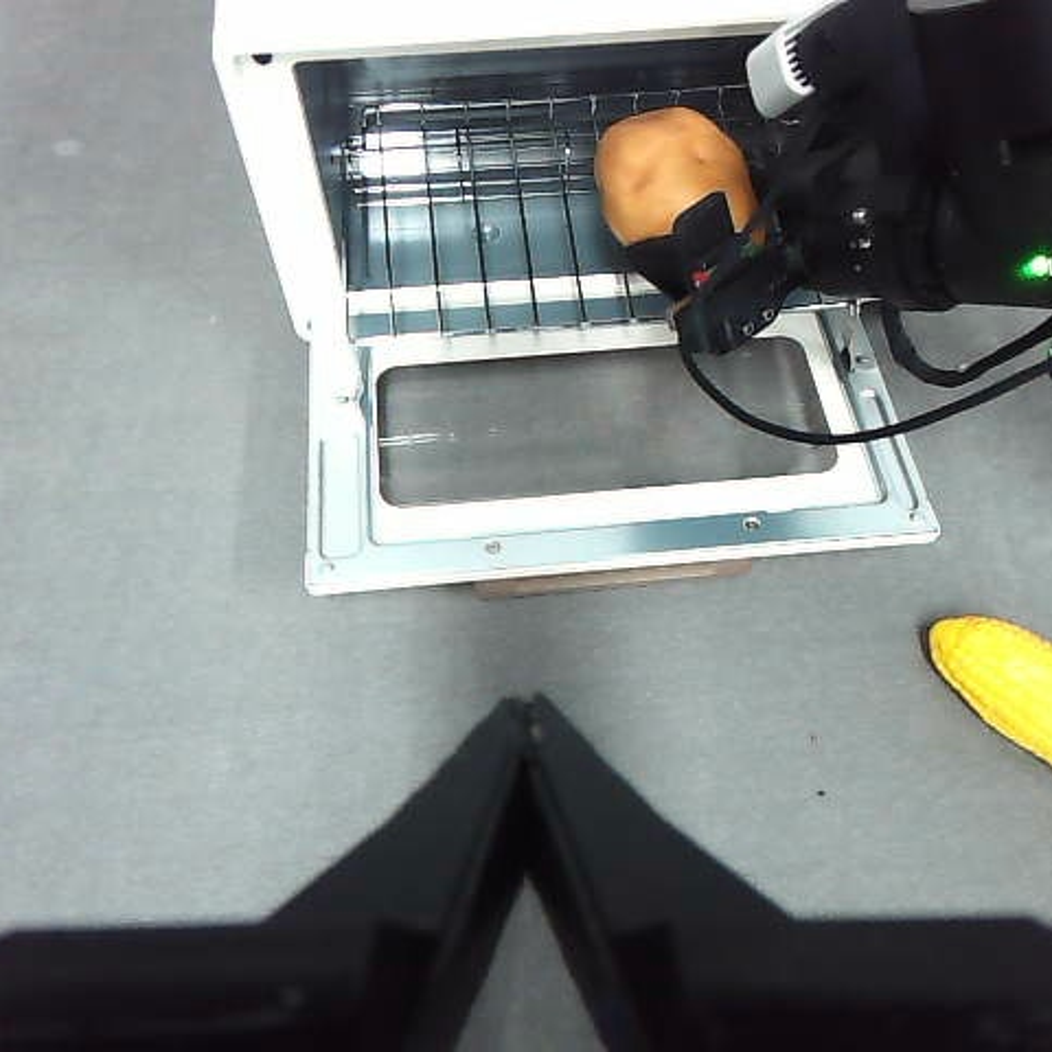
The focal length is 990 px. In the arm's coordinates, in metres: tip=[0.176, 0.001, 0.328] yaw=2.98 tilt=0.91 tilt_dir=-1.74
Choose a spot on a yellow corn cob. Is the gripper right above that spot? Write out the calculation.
Yellow corn cob: at (1039, 695)
Going straight down, the gripper lands at: (526, 1027)
Offset right in the image ~ 0.221 m
Offset up in the image ~ 0.123 m
Image right, in the arm's axes = (cos(yaw), sin(yaw)) = (cos(2.98), sin(2.98)) = (-0.987, 0.161)
Image up, in the arm's axes = (-sin(yaw), cos(yaw)) = (-0.161, -0.987)
Move = offset right * image right + offset up * image up = 0.221 * (-0.987, 0.161) + 0.123 * (-0.161, -0.987) = (-0.238, -0.086) m
New position = tip + move = (0.176, 0.001) + (-0.238, -0.086) = (-0.062, -0.085) m
Distance to move = sqrt((-0.238)**2 + (-0.086)**2) = 0.253 m
Lined up (within 0.02 m)? 0.253 >= 0.02, so no
